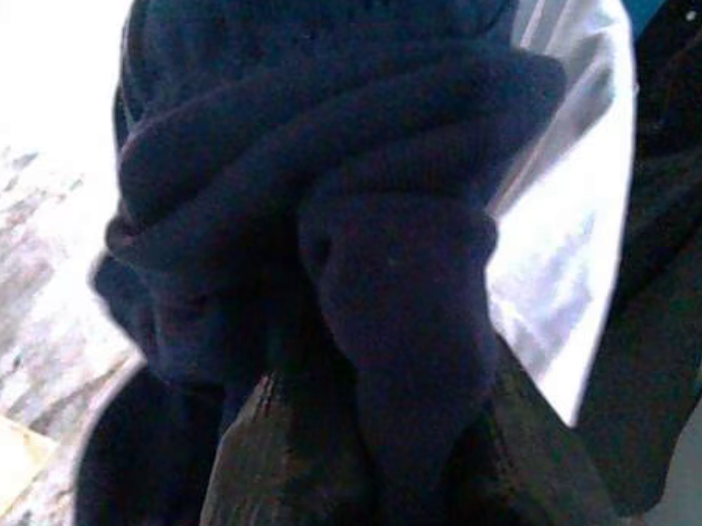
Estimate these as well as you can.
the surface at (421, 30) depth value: 2.9 in
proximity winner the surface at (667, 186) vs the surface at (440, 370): the surface at (440, 370)
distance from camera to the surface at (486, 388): 2.4 in
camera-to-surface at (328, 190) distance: 2.7 in
